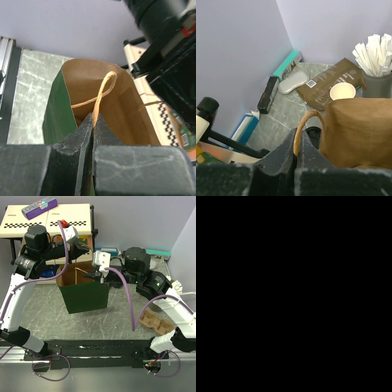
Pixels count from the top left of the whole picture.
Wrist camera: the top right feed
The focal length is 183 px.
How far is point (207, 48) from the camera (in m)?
0.559
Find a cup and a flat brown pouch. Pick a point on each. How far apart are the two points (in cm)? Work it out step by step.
Cup: pixel (343, 91), depth ≈ 63.4 cm
Flat brown pouch: pixel (319, 88), depth ≈ 77.4 cm
Offset in the image plane ≈ 7.7 cm
Depth offset = 77.4 − 63.4 = 14.0 cm
Distance = √(offset in the image plane² + depth offset²) = √(7.7² + 14.0²) = 16.0 cm
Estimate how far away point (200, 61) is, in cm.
54.7
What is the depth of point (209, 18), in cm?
54.0
